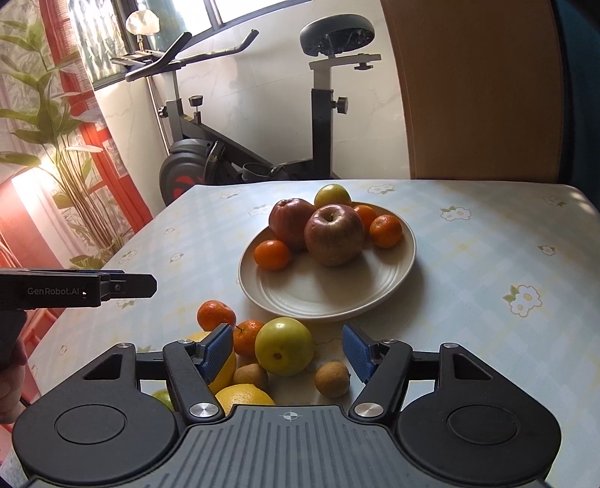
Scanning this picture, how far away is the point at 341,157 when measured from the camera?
3.589ft

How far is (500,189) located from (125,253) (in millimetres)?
691

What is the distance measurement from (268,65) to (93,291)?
111.9 cm

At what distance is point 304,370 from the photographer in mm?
222

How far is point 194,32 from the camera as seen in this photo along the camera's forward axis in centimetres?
98.5

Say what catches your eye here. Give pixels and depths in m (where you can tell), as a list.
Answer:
- wooden panel [480, 86]: 0.298 m
- yellow-green fruit [332, 195]: 0.328 m
- plant [56, 124]
- green apple [284, 346]: 0.201 m
- cream plate [326, 289]: 0.284 m

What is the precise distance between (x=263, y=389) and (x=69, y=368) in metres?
0.302

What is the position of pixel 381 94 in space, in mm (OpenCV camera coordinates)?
(345, -619, 859)

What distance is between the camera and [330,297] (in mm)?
274

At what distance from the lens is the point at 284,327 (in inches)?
8.24

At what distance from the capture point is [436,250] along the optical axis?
285 millimetres

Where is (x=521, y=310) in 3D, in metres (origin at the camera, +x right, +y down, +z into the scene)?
(0.217, 0.044, 0.190)

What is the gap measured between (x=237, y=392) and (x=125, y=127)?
135.1 centimetres

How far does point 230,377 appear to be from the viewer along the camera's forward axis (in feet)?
0.689

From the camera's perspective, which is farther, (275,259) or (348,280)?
(275,259)

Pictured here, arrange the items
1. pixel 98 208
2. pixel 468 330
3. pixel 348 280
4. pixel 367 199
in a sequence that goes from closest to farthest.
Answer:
pixel 468 330 < pixel 348 280 < pixel 367 199 < pixel 98 208

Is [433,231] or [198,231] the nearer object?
[433,231]

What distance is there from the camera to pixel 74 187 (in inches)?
25.23
